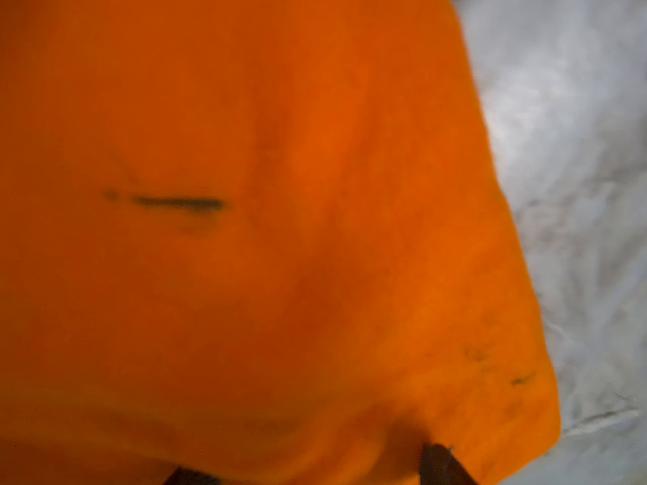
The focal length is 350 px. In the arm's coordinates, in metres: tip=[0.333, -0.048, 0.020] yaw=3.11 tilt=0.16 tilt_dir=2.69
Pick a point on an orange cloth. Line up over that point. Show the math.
Orange cloth: pixel (207, 161)
Spot straight below the gripper: (321, 459)
Error right in the picture ≈ -0.018 m
Error up in the picture ≈ 0.076 m
Picture right, in the arm's axes = (cos(yaw), sin(yaw)) = (cos(3.11), sin(3.11)) = (-1.000, 0.032)
Picture up, in the arm's axes = (-sin(yaw), cos(yaw)) = (-0.032, -1.000)
Move = error right × picture right + error up × picture up = -0.018 × (-1.000, 0.032) + 0.076 × (-0.032, -1.000) = (0.016, -0.077) m
New position = tip + move = (0.333, -0.048) + (0.016, -0.077) = (0.349, -0.125) m
Distance to move = √(0.016² + (-0.077)²) = 0.079 m
Lined up before moving (within 0.02 m)? 0.079 ≥ 0.02, so no
